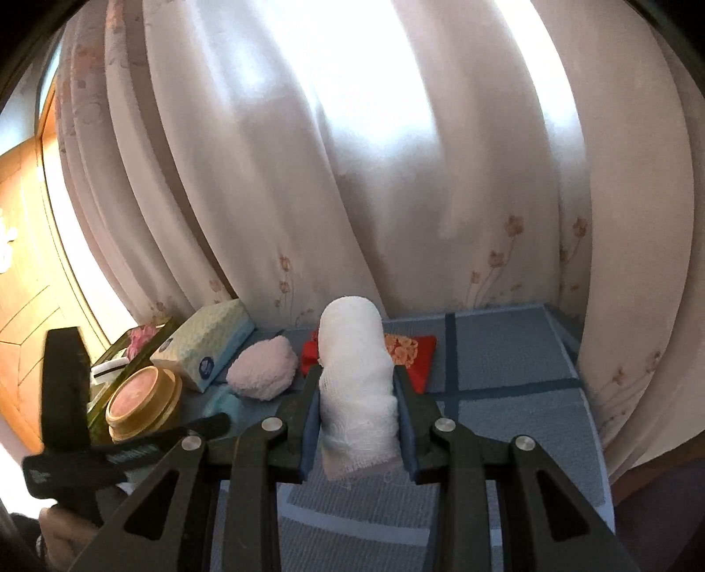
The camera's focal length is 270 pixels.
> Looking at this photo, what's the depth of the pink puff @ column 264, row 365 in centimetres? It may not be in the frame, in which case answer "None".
23.3 centimeters
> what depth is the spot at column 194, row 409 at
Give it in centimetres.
24.5 centimeters
